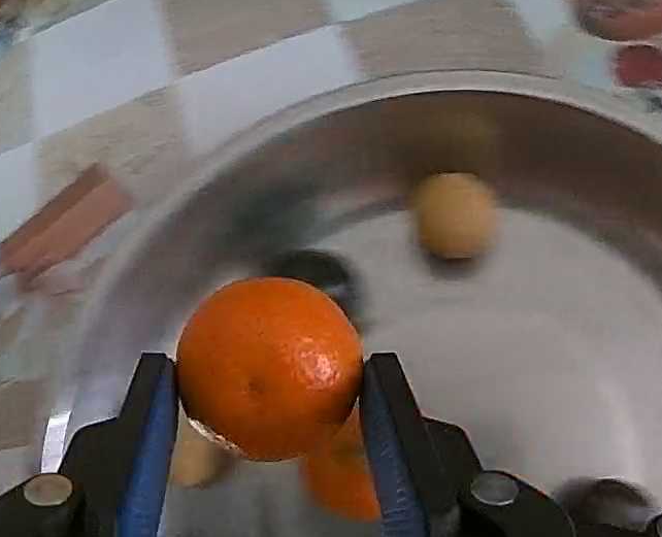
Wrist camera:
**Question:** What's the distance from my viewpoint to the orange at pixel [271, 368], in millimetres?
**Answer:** 114 mm.

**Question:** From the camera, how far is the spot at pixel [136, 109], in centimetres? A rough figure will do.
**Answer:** 24 cm.

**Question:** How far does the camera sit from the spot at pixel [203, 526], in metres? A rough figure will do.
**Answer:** 0.18 m.

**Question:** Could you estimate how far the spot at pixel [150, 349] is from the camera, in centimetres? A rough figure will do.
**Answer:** 19 cm.

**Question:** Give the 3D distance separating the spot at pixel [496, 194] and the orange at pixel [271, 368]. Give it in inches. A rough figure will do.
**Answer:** 4 in.

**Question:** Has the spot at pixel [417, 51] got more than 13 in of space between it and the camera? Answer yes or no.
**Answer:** No.

